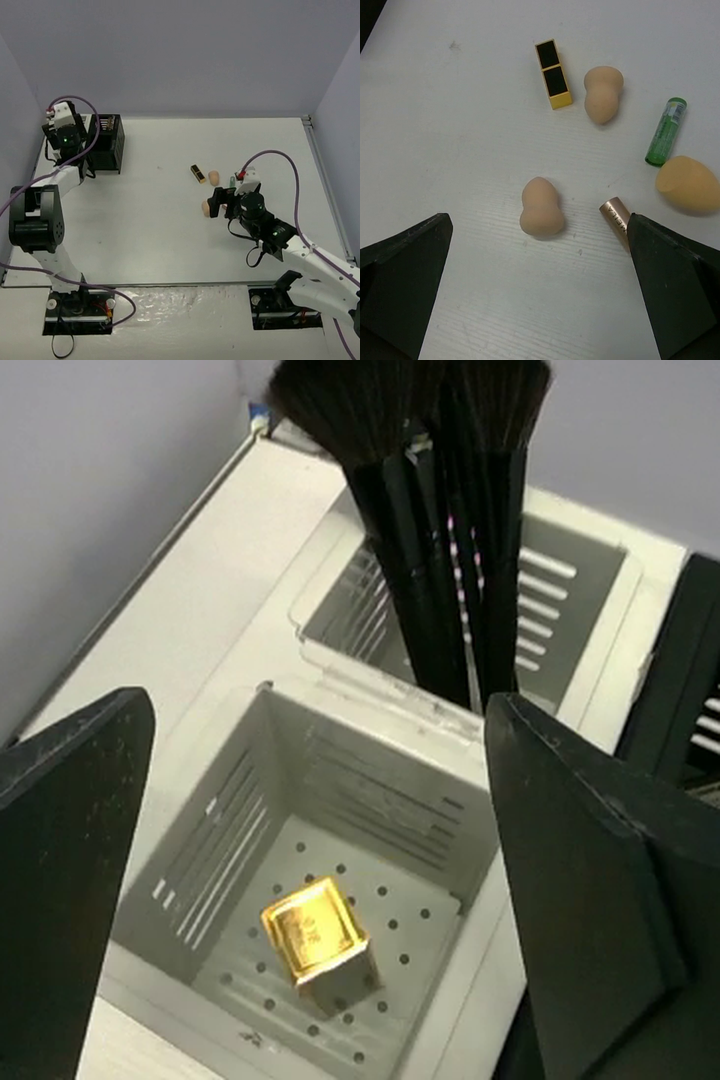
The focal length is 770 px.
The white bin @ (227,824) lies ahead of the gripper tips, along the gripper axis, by 0.013 meters.
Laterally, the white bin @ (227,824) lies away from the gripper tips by 0.029 meters left.
